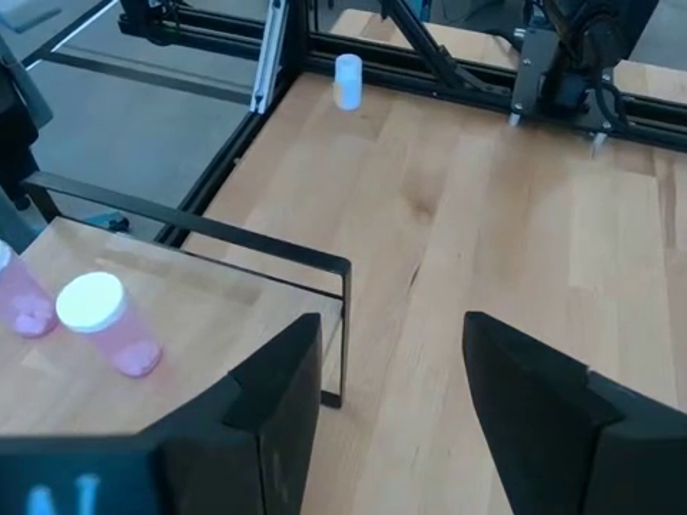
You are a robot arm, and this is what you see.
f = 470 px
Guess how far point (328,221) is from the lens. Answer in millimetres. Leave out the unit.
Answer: 496
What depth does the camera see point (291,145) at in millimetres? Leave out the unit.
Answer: 568
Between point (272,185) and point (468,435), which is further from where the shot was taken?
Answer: point (272,185)
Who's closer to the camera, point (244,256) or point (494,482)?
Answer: point (494,482)
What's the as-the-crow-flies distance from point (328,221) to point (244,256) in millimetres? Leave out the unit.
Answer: 97
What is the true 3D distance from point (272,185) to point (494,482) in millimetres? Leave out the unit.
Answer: 367
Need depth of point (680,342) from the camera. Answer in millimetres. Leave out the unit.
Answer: 410
